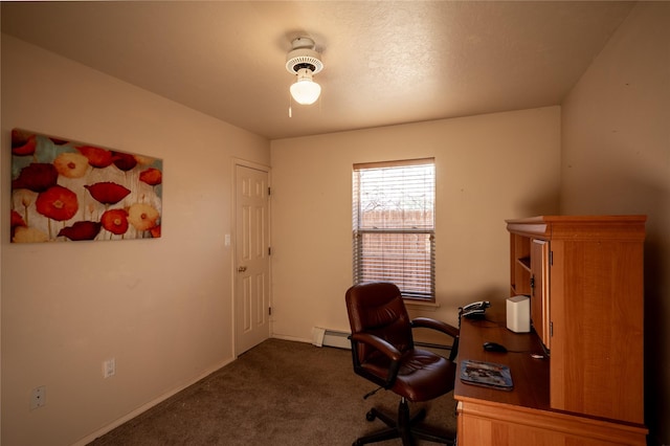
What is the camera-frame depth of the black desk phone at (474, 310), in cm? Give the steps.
Edge pixels: (459, 307), (489, 307)
Actual size across the line of sight ≈ 23.5 cm
Apparent size = 489 - 459 = 30 px
Focal length ≈ 300 px
Distance = focal length · actual size / apparent size = 300 · 23.5 / 30 = 235.0 cm
